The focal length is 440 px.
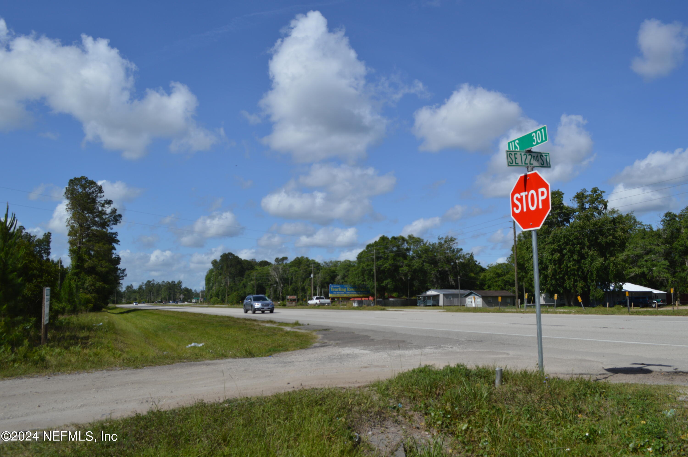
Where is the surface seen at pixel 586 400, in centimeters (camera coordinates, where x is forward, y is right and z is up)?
(536, 298, -212)

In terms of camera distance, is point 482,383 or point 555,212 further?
point 555,212

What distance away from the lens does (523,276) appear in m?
74.0

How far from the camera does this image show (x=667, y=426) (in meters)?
4.46

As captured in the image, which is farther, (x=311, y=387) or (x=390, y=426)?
(x=311, y=387)

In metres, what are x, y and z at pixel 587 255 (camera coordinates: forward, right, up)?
(58.66, 32.77, -3.60)

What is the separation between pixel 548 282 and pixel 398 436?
63.1m

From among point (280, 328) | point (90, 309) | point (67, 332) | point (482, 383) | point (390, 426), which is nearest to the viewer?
point (390, 426)

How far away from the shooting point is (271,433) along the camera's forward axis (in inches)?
173

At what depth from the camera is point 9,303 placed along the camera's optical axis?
41.6 feet

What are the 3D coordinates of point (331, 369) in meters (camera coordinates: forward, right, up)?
(8.83, -0.24, -2.86)

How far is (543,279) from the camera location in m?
61.8

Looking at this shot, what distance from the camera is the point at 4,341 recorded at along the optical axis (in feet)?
37.0

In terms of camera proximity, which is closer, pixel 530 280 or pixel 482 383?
pixel 482 383

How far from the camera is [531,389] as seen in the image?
569 centimetres

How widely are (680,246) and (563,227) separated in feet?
65.9

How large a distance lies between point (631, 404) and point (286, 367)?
6.16 m

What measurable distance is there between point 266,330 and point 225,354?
10.1 metres

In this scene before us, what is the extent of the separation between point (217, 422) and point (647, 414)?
4701mm

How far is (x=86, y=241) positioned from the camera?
51062mm

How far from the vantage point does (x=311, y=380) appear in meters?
7.46

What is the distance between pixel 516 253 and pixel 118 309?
65208mm

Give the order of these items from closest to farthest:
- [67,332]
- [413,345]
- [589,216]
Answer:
1. [413,345]
2. [67,332]
3. [589,216]
